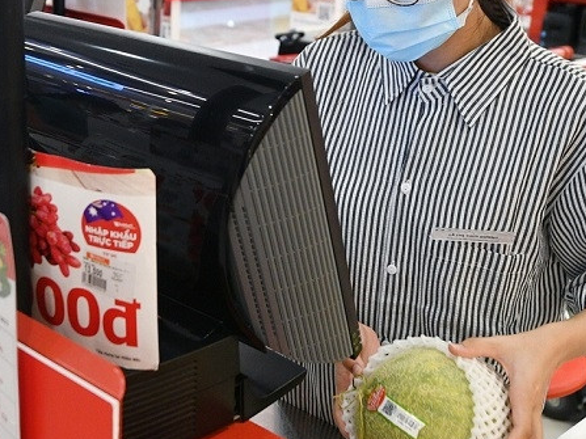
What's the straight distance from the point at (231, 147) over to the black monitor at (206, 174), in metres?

0.03 metres

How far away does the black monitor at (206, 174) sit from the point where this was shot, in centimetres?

I'd say 79 centimetres.

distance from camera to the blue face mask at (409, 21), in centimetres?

113 centimetres, roughly.

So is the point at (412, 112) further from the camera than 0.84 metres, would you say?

yes

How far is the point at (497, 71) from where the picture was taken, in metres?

Close to 1.14 metres.

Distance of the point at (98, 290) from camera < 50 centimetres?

no

